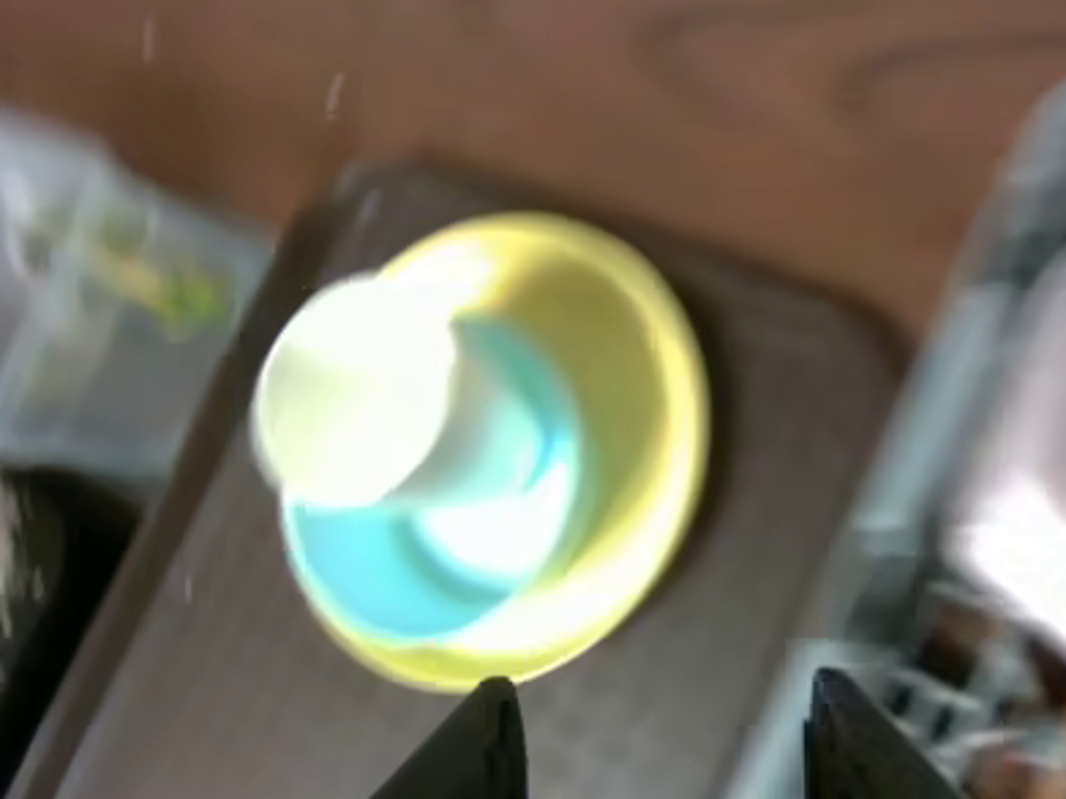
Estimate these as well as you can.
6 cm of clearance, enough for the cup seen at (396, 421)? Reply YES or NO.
NO
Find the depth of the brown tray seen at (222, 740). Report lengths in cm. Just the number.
38.3
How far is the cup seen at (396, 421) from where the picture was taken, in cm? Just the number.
27.7
